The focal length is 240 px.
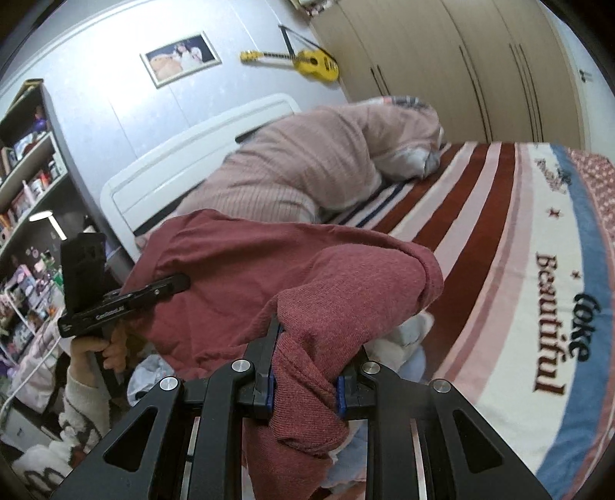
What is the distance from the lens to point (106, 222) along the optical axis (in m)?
0.97

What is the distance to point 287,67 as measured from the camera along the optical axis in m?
1.51

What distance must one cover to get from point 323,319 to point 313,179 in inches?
23.34

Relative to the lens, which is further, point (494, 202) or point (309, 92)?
point (309, 92)

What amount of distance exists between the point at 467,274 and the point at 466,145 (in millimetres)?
918

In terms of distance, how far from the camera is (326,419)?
0.07m

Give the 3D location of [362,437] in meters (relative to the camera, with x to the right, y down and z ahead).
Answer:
(0.051, 0.145, 0.152)

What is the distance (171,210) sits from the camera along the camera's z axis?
1.15m

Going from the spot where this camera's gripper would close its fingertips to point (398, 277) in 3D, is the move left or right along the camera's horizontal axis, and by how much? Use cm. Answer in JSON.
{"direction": "right", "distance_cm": 4.9}

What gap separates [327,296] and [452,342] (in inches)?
11.61

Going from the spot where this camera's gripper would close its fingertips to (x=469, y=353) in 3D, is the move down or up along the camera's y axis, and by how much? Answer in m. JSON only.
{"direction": "down", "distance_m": 0.090}

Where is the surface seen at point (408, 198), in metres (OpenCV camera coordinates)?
(0.347, -0.206, 0.694)

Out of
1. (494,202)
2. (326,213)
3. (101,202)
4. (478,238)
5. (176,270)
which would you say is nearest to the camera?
(176,270)

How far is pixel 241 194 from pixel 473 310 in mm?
545

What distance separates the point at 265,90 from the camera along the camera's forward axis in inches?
57.78

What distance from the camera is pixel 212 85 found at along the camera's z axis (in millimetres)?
1222

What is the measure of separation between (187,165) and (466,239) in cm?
136.1

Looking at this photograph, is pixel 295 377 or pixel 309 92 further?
pixel 309 92

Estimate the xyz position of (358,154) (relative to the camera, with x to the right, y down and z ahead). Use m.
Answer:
(0.172, -0.324, 0.649)

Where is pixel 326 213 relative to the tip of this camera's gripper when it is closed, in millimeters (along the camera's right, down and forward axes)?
(81, -197, 638)

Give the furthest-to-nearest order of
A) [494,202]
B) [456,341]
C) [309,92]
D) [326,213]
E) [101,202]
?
1. [309,92]
2. [101,202]
3. [326,213]
4. [494,202]
5. [456,341]

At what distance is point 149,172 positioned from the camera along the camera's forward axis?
1.04m

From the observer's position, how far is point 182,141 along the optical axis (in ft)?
3.71

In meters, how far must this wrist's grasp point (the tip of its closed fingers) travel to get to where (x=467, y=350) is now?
0.28

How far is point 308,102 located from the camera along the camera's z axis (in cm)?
172.7

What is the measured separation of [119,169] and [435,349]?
1.60 meters
